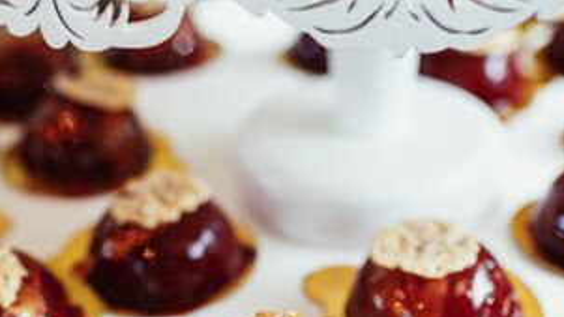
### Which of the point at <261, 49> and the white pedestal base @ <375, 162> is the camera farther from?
the point at <261, 49>

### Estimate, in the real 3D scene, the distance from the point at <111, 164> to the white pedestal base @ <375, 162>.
4.4 inches

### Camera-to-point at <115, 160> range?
27.5 inches

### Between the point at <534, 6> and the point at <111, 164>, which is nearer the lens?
the point at <534, 6>

